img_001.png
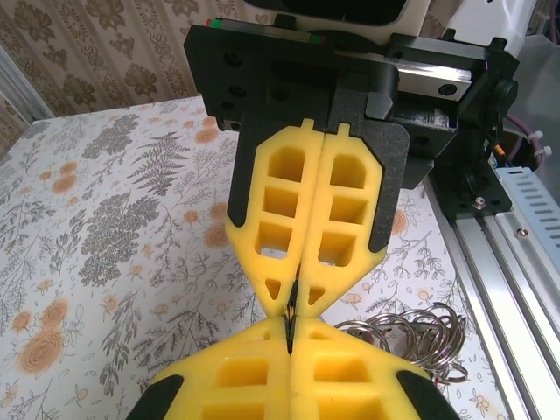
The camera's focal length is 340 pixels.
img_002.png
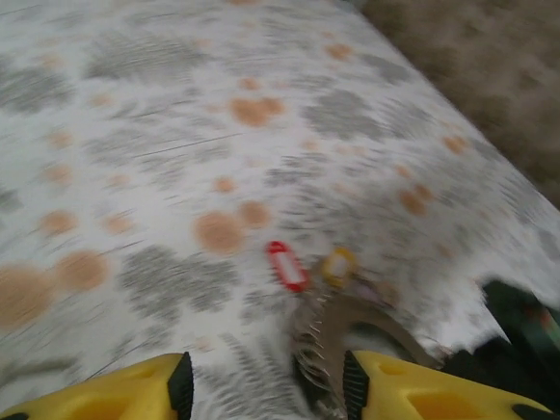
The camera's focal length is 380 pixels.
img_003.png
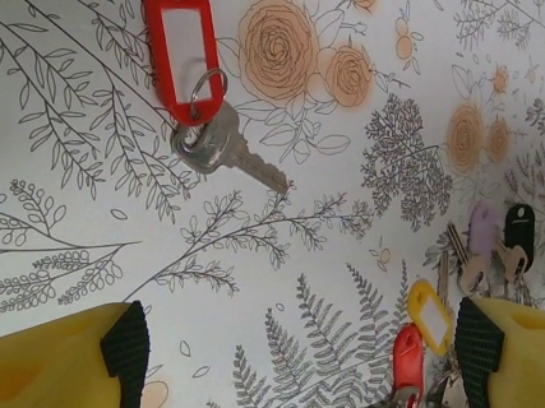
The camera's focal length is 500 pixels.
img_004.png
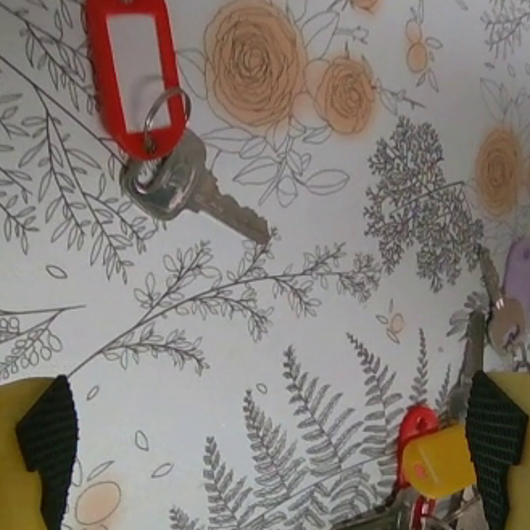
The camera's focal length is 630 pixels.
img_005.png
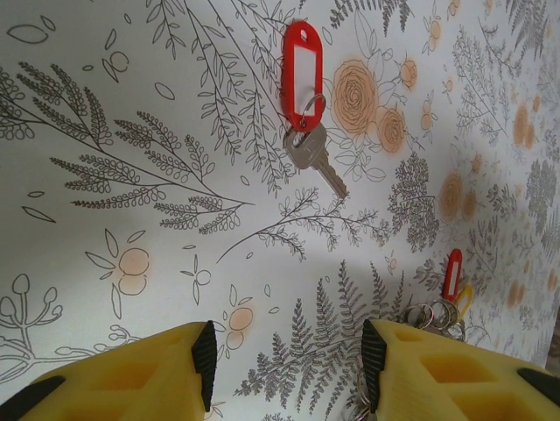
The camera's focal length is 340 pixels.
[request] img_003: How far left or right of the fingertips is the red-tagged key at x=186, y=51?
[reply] Left: 3.6 cm
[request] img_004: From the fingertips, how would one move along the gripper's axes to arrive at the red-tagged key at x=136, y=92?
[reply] Left: 3.4 cm; up: 2.0 cm; forward: 8.5 cm
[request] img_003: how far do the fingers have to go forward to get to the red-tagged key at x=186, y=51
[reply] Approx. 8.7 cm
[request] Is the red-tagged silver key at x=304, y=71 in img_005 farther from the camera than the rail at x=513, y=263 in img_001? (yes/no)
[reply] No
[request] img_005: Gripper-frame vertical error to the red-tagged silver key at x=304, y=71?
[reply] Up: 6.1 cm
